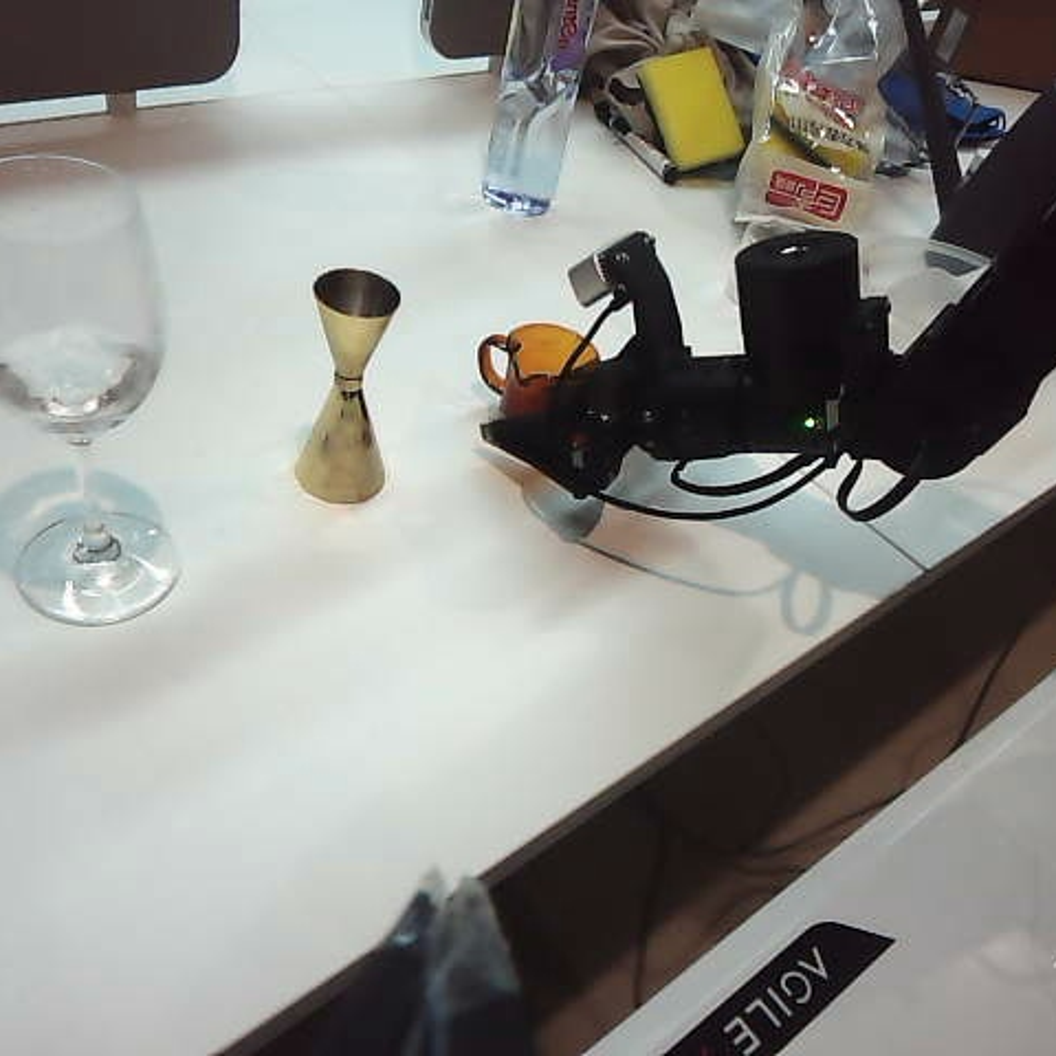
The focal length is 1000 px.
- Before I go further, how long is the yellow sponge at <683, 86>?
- 10.2 centimeters
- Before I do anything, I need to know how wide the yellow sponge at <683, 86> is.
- 7.2 centimeters
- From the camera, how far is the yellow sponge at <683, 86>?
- 94.1 centimeters
